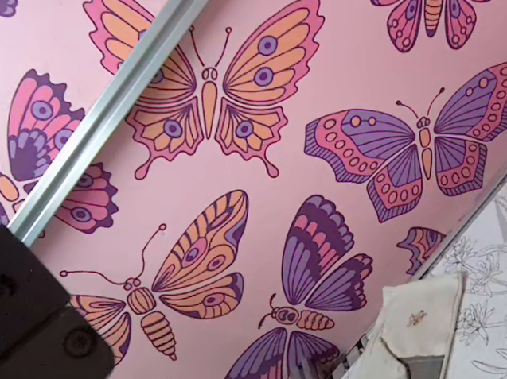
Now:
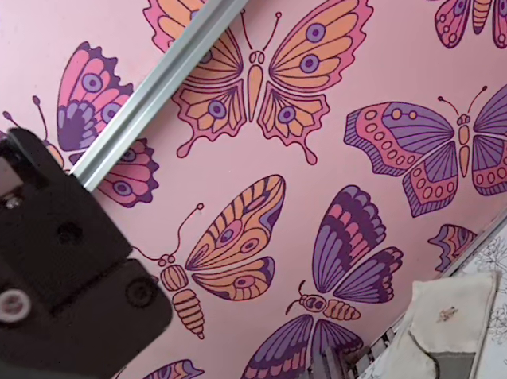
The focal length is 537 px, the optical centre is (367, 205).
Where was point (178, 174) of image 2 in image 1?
[138, 196]
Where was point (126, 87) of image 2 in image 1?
[78, 112]
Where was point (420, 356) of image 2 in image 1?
[392, 362]
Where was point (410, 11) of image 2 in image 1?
[361, 18]
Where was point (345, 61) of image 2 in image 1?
[299, 72]
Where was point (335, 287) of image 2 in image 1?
[306, 297]
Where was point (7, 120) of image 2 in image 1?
out of view
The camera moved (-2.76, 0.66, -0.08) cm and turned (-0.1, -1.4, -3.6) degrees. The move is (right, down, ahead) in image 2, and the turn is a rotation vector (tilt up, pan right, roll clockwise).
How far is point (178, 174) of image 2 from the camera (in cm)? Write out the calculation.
Same point in image 1: (138, 196)
Lens distortion: small
Corrected for the turn = (138, 196) rotated by (0.1, 1.4, 3.6) degrees = (154, 181)
Shift in x = 154 - 178 = -24 px
Pixels from centre = 154 - 367 = -213 px
Depth = (focal length · move right - pixels from centre · move ahead) / shift = (537 · (-2.76) - (-213) · (-0.08)) / (-24) = (-1482.12 - 17.04) / (-24) = -1499.16 / (-24) = 62.5 cm
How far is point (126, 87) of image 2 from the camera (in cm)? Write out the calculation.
Same point in image 1: (78, 112)
Lens distortion: small, but non-square pixels can throw off triangulation
Depth by eye ≈ 58.5 cm
